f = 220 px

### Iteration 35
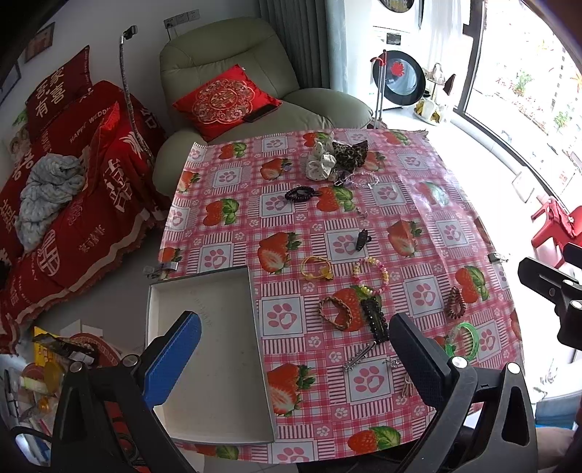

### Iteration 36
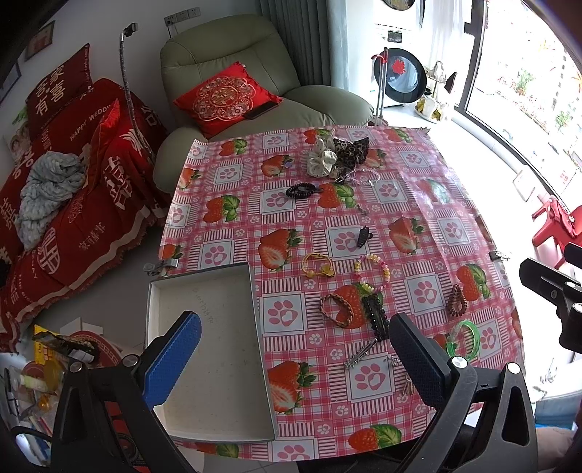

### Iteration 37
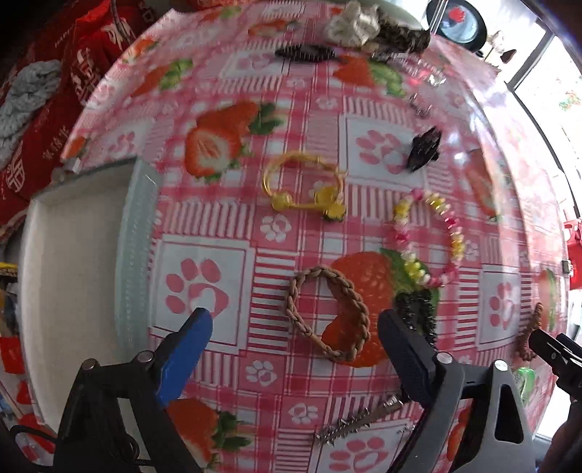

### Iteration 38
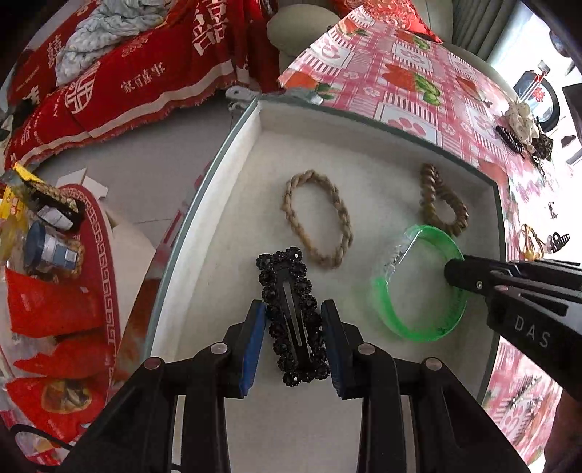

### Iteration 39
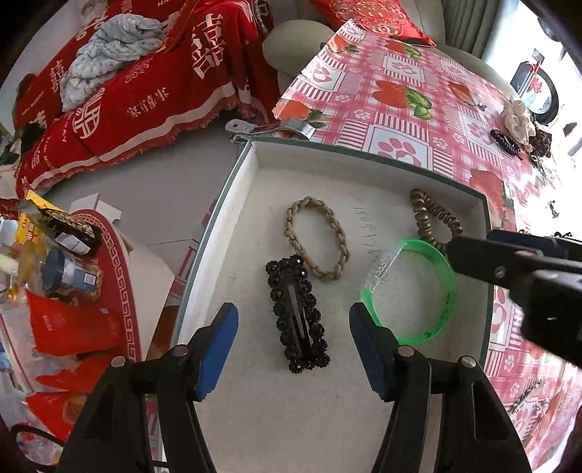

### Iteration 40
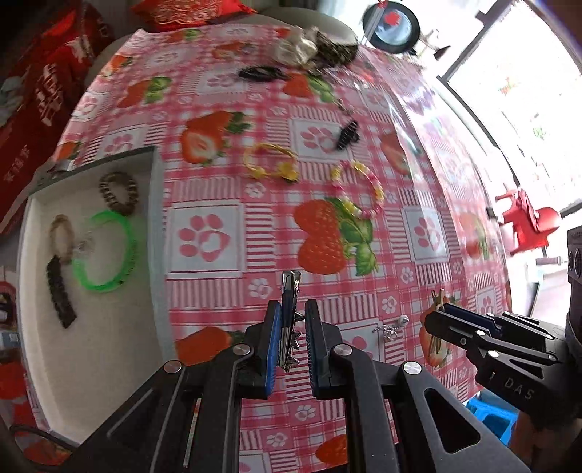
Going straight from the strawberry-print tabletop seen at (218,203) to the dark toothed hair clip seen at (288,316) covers thirteen centimetres.
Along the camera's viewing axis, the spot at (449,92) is one hundred forty-one centimetres out.
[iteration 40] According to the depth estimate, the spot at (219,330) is seventeen centimetres from the camera.
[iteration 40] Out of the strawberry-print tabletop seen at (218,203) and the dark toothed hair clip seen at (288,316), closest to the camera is the dark toothed hair clip.
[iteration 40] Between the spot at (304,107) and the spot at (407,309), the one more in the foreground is the spot at (407,309).
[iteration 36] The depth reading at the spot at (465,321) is thirty centimetres.
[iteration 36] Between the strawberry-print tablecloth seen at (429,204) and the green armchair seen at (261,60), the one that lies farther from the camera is the green armchair.
